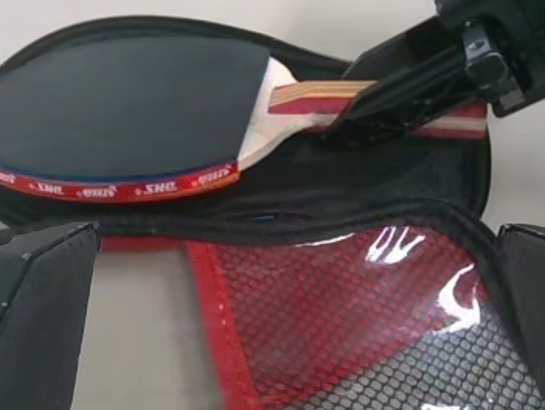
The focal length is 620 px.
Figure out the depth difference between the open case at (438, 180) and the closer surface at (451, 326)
5.1 centimeters
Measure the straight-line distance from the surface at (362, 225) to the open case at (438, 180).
4.9 centimeters
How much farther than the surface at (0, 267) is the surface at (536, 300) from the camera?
2.1 centimeters
